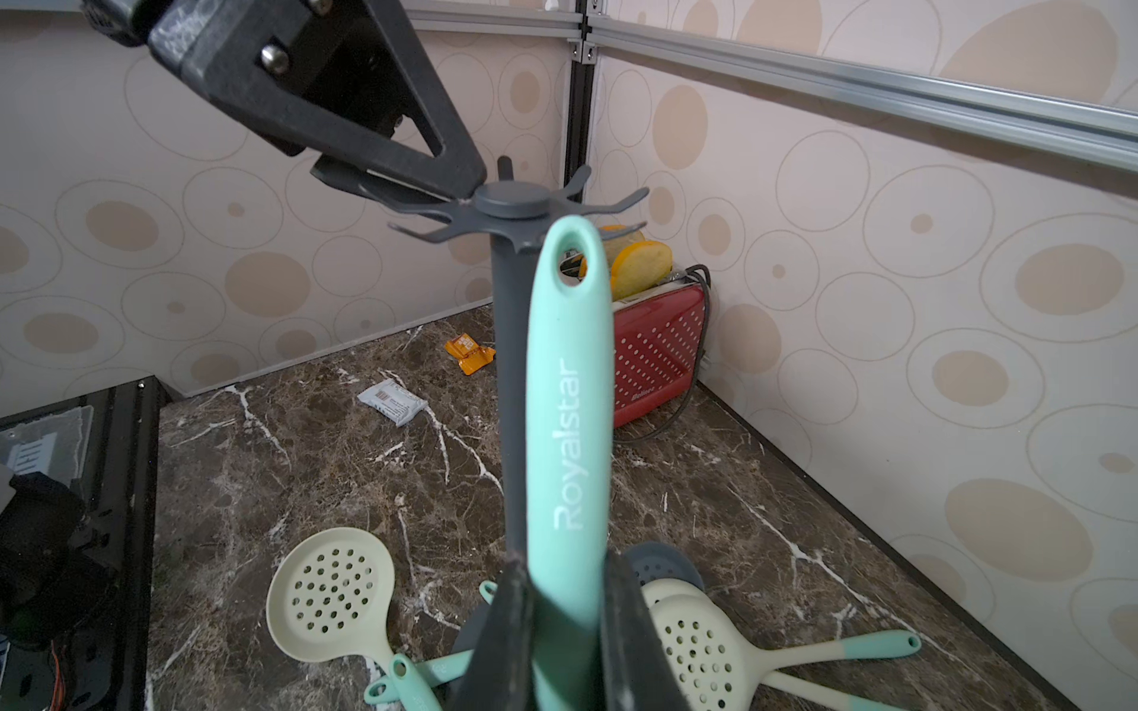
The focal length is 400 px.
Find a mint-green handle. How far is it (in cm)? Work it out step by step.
Location: (571, 376)
Opposite edges: (526, 463), (610, 463)
Size in pixels = 610 - 526 = 84 px
True size ≈ 1.9 cm
Distance = focal length · true size / size in pixels = 400 · 1.9 / 84 = 9.0 cm
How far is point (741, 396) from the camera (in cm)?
65.5
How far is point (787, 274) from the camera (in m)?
0.535
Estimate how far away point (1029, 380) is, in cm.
37.7
